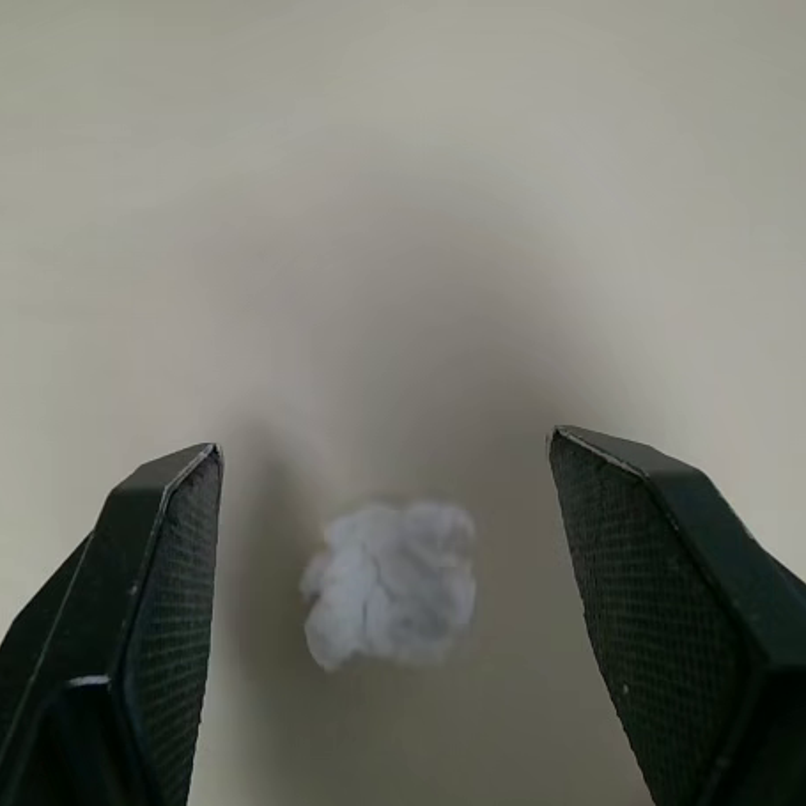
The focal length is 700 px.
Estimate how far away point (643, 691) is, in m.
0.072
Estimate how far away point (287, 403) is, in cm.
13.6
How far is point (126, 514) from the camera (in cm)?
7.1
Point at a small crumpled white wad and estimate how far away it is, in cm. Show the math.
Position in the image: (394, 581)
Opposite edges: (300, 589), (475, 582)
Span in the image = sqrt((475 - 300)**2 + (589 - 582)**2) = 175 px
Real span ~ 3.2 cm
Distance from the camera = focal length * real span / span in the image = 700 * 3.2 / 175 = 12.8 cm
